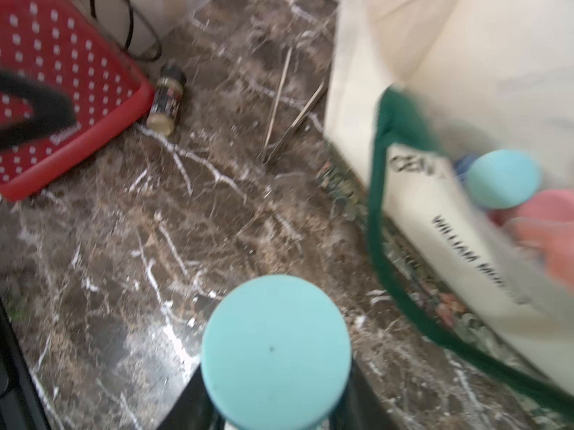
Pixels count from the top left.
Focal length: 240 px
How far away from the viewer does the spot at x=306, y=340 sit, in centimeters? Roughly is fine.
7 cm

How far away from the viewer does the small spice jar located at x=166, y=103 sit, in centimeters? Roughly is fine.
37 cm

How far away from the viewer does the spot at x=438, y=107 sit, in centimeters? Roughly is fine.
27 cm

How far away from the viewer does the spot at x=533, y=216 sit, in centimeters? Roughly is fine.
19 cm

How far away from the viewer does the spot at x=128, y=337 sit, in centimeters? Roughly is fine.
30 cm

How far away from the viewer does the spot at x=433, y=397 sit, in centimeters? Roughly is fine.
26 cm

